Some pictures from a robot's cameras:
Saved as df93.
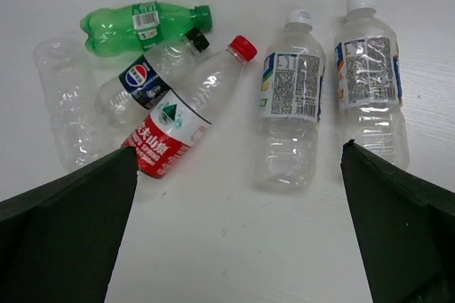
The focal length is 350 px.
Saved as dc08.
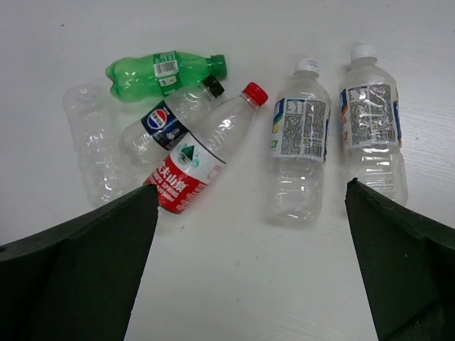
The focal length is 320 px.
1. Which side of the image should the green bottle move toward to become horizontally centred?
Right.
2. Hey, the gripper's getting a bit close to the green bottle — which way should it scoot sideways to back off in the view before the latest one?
Right.
